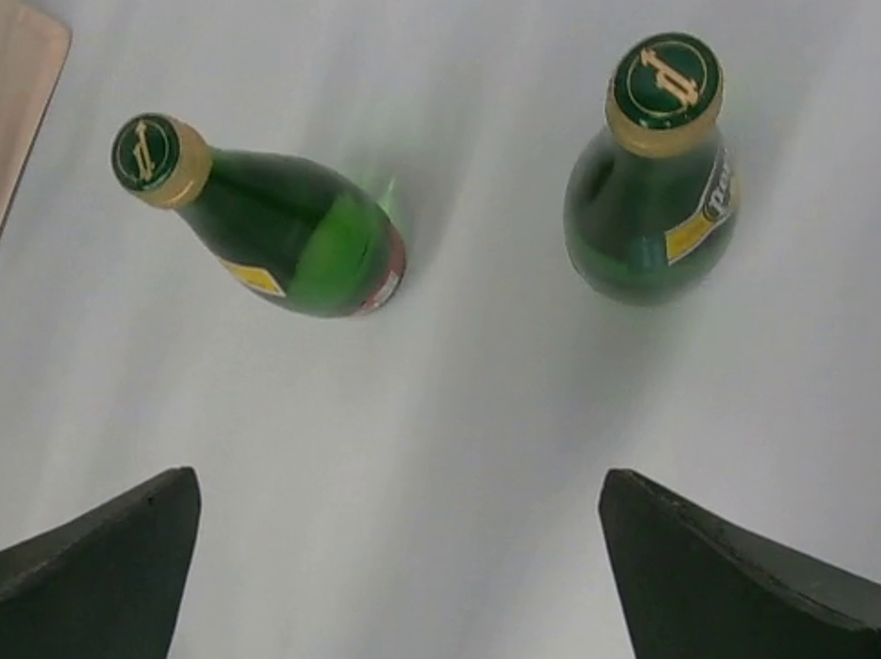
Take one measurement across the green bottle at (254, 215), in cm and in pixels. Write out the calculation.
True size ≈ 5.0 cm
Endpoints: (227, 270), (284, 156)
Size in the image = √((284 − 227)² + (270 − 156)²) = 127 px
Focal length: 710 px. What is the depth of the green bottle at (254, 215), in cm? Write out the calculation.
Depth = focal length × true size ÷ size in the image = 710 × 5.0 ÷ 127 = 28.0 cm
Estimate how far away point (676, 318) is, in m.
0.344
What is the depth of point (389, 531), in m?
0.385
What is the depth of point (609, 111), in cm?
18.3
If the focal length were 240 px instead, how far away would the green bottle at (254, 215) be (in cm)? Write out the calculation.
Depth = focal length × true size ÷ size in the image = 240 × 5.0 ÷ 127 = 9.4 cm
